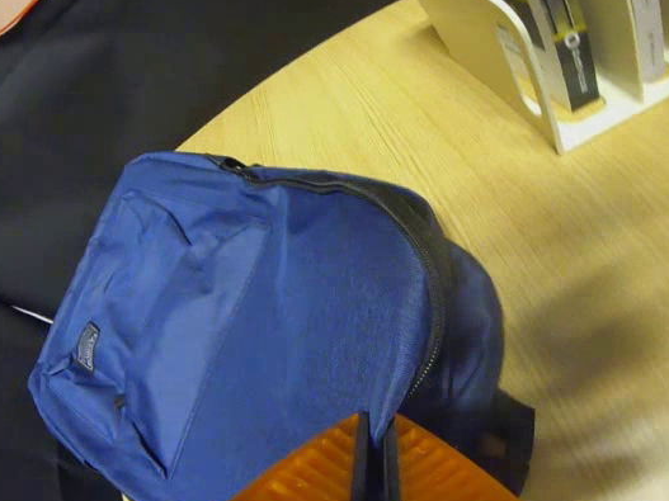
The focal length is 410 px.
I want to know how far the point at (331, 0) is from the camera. About 0.484 m.
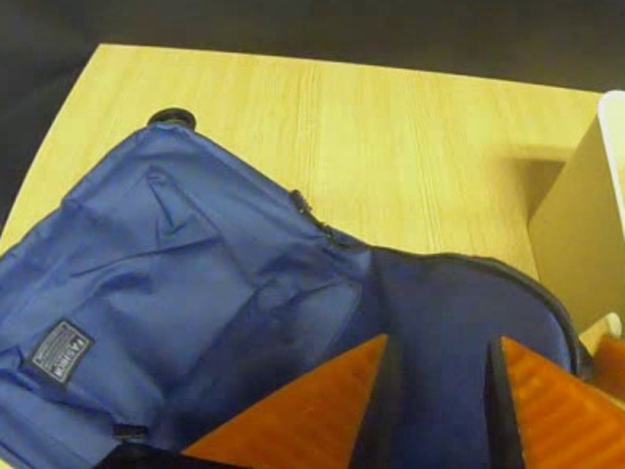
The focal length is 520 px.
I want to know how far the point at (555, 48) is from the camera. About 0.539 m.
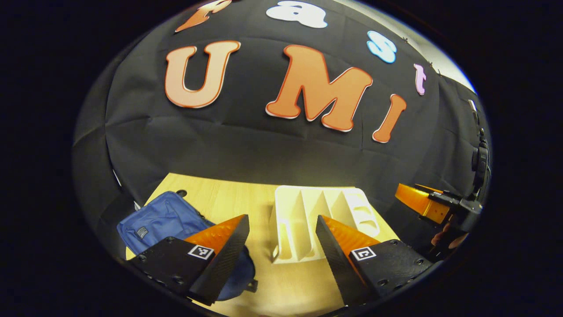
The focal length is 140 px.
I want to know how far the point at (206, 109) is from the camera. About 0.419 m.
